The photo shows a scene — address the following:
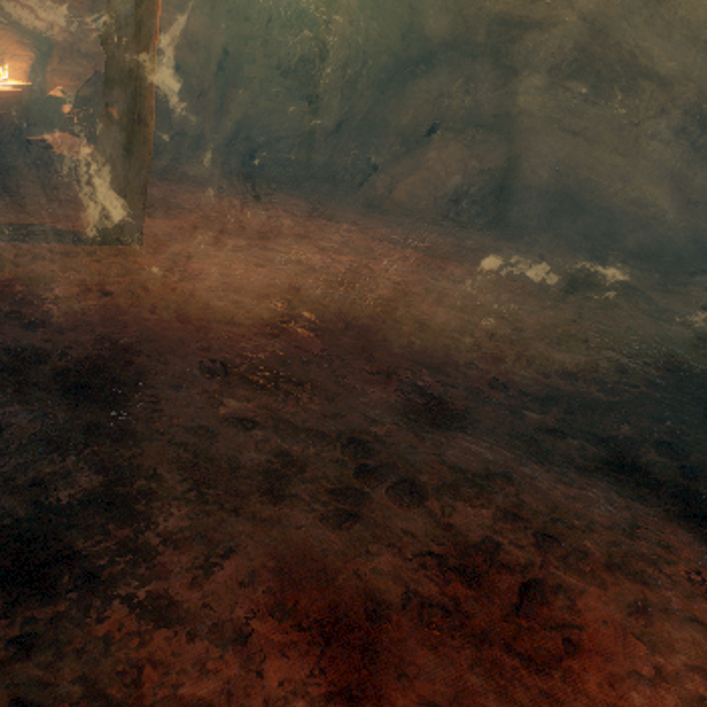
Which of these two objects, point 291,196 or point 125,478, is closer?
point 125,478

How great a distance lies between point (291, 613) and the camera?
9.67ft

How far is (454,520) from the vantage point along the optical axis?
140 inches

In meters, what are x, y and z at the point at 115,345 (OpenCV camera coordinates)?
(-1.77, -0.07, 4.66)

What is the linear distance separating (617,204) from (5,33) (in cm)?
1244

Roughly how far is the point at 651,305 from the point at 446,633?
5.69 m

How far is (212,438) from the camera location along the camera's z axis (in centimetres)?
386

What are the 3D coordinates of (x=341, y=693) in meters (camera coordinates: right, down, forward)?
(-0.07, 1.25, 2.70)

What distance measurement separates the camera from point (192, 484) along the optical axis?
137 inches

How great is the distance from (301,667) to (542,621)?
3.64 ft

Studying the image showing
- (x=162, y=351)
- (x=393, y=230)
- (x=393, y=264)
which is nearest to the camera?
(x=162, y=351)

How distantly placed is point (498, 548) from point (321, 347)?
7.46ft

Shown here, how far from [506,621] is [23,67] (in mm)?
13663

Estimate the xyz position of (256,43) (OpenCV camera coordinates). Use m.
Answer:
(-1.97, -6.34, 12.18)

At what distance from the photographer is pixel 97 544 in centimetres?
305

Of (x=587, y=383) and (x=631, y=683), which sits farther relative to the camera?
(x=587, y=383)

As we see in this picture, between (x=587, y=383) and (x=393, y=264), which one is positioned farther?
(x=393, y=264)

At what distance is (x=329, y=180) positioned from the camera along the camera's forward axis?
11492 millimetres

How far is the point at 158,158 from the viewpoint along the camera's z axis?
416 inches

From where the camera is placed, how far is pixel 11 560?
2.91 m

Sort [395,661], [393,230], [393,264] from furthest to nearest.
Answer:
1. [393,230]
2. [393,264]
3. [395,661]

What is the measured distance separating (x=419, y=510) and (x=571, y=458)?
57.4 inches

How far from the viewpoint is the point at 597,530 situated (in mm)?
3714
